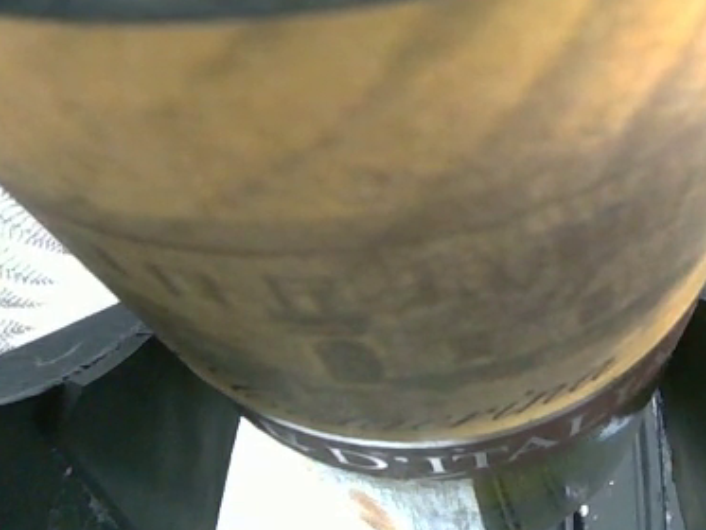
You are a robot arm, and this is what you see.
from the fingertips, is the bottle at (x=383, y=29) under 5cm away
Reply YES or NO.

NO

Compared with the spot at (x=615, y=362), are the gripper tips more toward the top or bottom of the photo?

top

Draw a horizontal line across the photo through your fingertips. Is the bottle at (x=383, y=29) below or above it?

above

